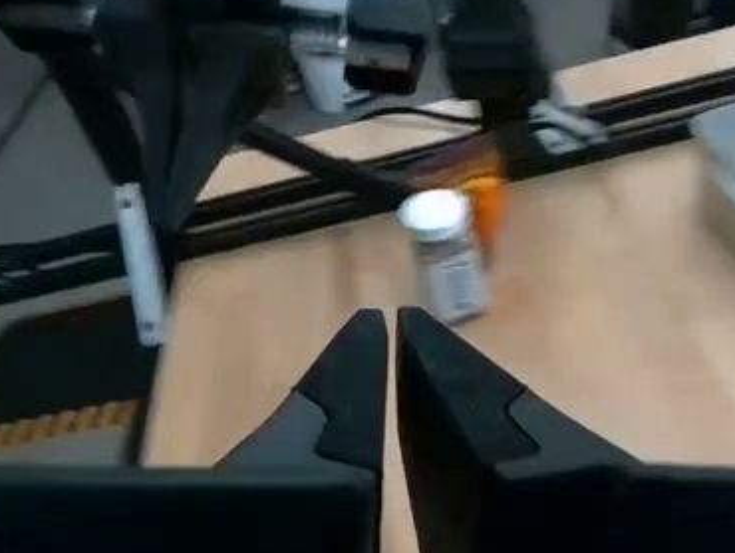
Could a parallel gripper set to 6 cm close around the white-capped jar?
Yes.
